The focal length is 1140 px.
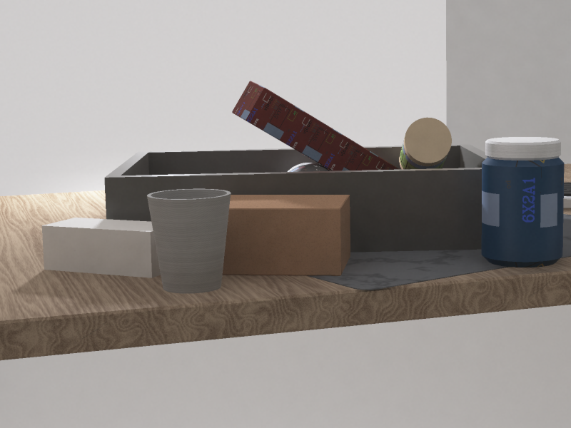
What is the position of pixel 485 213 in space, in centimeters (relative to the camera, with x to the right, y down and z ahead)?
(17.3, 0.0, 98.0)

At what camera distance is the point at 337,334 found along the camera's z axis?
12.871ft

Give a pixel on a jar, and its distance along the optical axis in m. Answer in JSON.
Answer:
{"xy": [522, 202], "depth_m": 0.954}

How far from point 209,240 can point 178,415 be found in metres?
2.273

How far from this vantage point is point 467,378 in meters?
3.374

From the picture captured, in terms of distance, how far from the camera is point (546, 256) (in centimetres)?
96.3

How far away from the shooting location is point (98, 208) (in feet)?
4.563

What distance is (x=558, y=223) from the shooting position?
96.8 cm

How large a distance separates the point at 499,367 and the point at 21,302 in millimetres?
2768

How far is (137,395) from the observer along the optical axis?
10.749ft

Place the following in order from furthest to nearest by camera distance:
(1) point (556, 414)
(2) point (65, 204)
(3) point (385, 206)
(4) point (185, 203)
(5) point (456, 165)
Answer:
1. (1) point (556, 414)
2. (2) point (65, 204)
3. (5) point (456, 165)
4. (3) point (385, 206)
5. (4) point (185, 203)

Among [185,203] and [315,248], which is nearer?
[185,203]

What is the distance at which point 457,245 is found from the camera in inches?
41.61

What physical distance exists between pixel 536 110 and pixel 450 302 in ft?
15.980

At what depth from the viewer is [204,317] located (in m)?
0.863

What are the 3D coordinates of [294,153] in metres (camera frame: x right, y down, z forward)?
(0.010, -0.068, 1.291)

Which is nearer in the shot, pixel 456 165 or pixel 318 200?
pixel 318 200

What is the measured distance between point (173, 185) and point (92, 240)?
0.337 feet

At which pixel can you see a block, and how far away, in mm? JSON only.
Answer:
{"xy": [100, 247], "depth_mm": 979}
